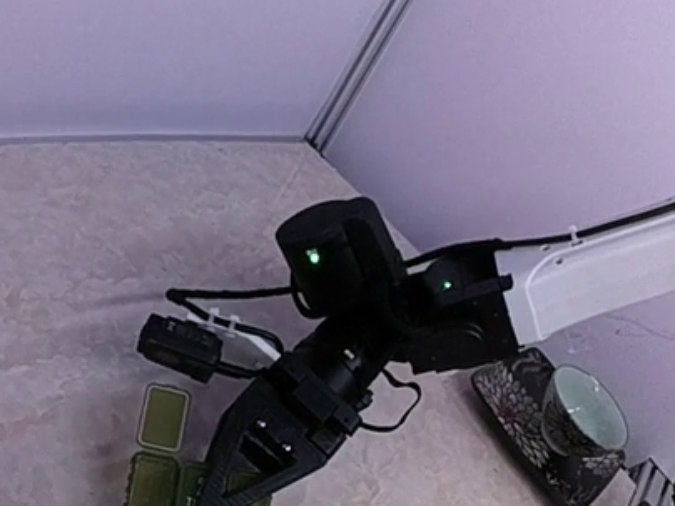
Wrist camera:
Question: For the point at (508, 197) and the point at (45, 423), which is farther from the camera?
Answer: the point at (508, 197)

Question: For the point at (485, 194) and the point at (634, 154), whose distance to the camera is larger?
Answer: the point at (485, 194)

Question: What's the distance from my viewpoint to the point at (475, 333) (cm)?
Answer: 37.7 centimetres

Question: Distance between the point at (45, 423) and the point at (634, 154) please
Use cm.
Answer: 73.1 centimetres

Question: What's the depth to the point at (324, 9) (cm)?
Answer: 80.2 centimetres

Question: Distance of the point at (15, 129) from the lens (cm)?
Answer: 58.7 centimetres

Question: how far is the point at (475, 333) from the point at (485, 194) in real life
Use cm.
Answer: 51.1 centimetres

